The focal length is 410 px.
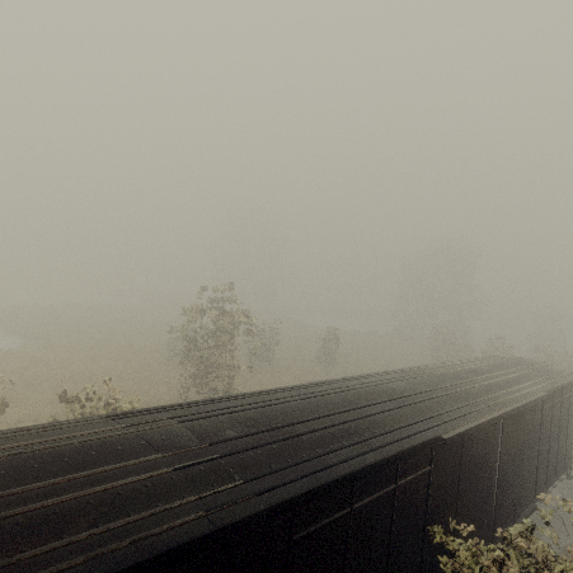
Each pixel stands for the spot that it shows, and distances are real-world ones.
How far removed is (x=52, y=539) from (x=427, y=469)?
6.68m

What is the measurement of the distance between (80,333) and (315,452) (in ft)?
114

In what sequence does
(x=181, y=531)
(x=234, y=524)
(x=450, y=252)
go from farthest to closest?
(x=450, y=252), (x=234, y=524), (x=181, y=531)

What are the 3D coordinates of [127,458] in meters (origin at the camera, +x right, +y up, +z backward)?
(-2.06, -2.18, -5.46)

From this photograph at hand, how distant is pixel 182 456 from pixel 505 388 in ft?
36.2

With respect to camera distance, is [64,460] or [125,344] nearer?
[64,460]

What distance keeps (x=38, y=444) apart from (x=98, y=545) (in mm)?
2067

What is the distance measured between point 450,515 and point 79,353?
88.6ft

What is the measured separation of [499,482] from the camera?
11.7 meters

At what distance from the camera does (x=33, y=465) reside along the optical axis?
16.2 feet

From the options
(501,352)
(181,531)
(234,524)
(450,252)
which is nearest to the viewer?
(181,531)

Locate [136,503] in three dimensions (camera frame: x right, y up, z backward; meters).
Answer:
(-1.67, -2.37, -4.75)

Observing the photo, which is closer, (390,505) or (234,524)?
(234,524)

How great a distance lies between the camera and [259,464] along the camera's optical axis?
6074mm

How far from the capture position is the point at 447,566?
7888mm

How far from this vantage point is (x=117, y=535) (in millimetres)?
4312

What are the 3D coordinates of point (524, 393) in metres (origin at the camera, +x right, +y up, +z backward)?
(7.25, -3.18, -13.30)

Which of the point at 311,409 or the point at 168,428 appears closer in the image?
the point at 168,428

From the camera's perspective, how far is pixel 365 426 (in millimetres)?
8127

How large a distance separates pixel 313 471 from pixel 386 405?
11.9 feet

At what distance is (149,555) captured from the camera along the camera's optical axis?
420cm
